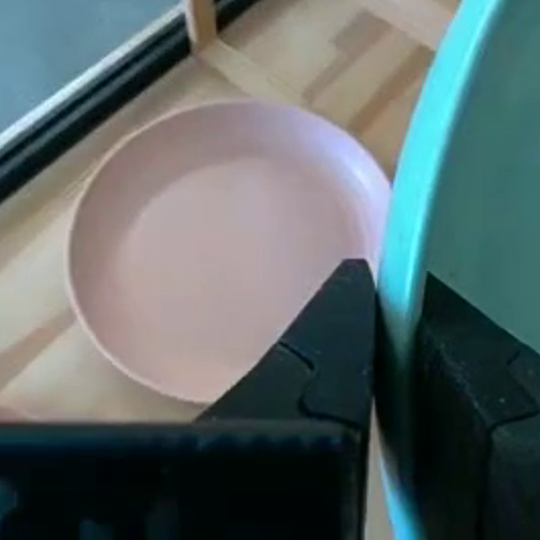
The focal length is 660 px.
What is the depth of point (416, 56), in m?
0.504
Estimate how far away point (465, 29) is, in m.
0.091
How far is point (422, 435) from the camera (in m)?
0.081
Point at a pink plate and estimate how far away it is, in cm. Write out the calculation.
Location: (235, 196)
Opposite edges: (92, 336), (335, 128)
Size in the image = sqrt((335 - 92)^2 + (336 - 128)^2) = 320 px
Actual size ≈ 19.2 cm
Depth = focal length * actual size / size in the image = 660 * 19.2 / 320 = 39.6 cm
